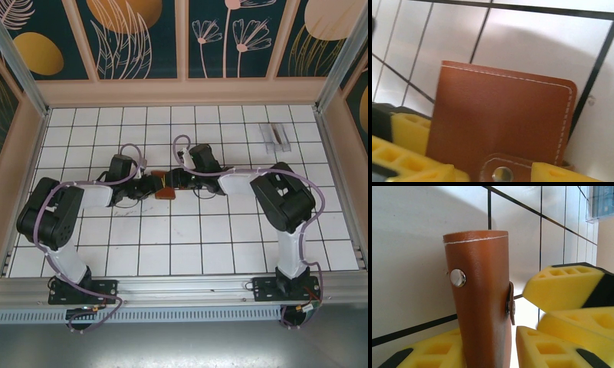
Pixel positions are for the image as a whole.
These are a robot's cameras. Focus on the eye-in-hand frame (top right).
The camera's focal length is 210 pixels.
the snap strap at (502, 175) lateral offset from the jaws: Right 0.5 cm
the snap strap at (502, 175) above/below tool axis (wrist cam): Down 1.0 cm
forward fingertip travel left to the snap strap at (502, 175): 0.8 cm
